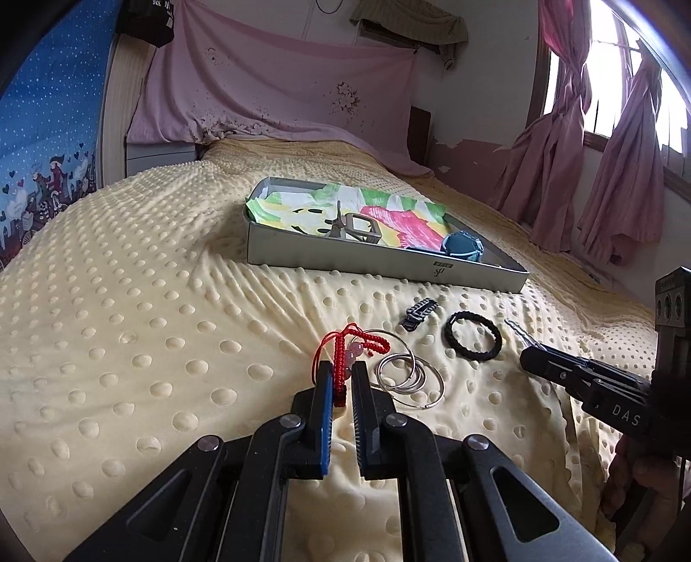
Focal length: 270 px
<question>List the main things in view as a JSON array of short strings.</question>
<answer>["black gripper", "red braided cord", "metal rings", "black round band", "grey tray with colourful lining", "watch with a square face", "bed with cream dotted cover", "pink cloth on the wall", "pink curtains", "window", "blue patterned hanging", "second black gripper", "hand"]</answer>
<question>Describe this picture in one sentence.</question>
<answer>A black gripper holds a red braided cord over a bed with a cream, dotted cover, where metal rings, a black band and a grey tray with a colourful lining also lie, with pink cloth and curtains behind.</answer>
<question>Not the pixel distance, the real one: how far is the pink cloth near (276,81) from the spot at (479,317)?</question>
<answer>172.1 centimetres or so.</answer>
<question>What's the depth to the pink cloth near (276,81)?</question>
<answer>It's about 116.4 centimetres away.</answer>
